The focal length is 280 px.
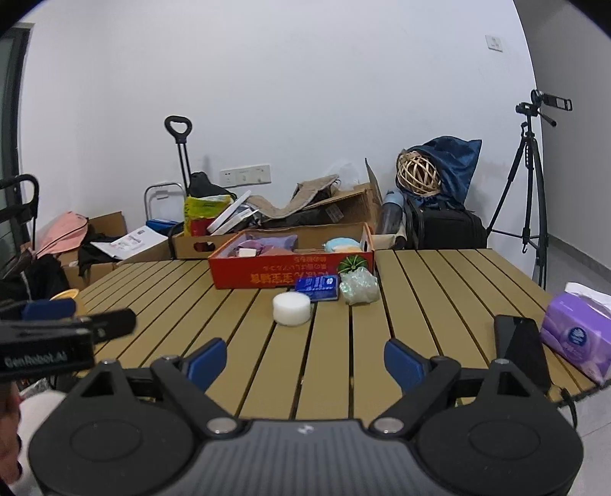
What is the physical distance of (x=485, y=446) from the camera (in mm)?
42

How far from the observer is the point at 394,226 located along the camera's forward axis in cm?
82.6

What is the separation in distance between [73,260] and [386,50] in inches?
68.04

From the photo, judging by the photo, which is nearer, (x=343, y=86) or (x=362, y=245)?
(x=362, y=245)

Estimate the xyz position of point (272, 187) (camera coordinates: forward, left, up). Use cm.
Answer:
(129.5, 16.3, 41.7)

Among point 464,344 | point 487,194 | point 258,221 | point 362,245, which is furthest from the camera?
point 487,194

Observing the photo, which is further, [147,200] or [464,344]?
[147,200]

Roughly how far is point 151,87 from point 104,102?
406 mm

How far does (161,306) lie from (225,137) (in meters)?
1.015

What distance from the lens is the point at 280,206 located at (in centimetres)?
132.6

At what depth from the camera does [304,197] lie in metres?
0.897

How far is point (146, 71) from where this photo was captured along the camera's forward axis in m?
1.096

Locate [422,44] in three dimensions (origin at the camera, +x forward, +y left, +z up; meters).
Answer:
(0.895, -0.533, 1.065)

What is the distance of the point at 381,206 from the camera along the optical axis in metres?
0.872

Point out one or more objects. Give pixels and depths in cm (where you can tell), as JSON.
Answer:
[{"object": "wicker ball", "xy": [418, 174], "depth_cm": 100.5}, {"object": "purple tissue packet", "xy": [575, 332]}, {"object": "small white block", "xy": [247, 252]}, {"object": "black phone", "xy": [521, 351], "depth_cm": 28.4}]

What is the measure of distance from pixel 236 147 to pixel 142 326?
1.059 metres

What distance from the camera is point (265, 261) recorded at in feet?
1.770

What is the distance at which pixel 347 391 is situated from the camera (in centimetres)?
29.6
